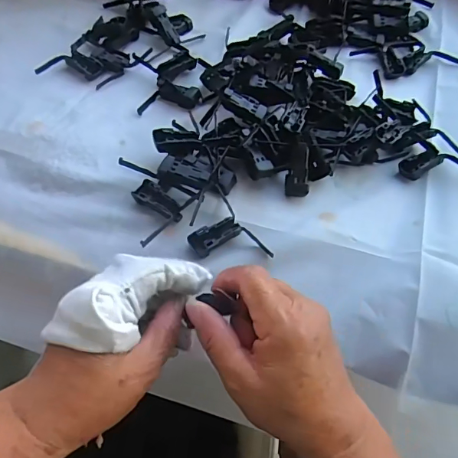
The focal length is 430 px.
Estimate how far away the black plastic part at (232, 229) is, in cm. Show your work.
Edge pixels: (216, 186), (272, 257)
True span ≈ 7.8 cm
Span in the image = √((272 − 216)² + (257 − 186)²) = 90 px
Distance from the camera = focal length × true span / span in the image = 430 × 7.8 / 90 = 37.3 cm
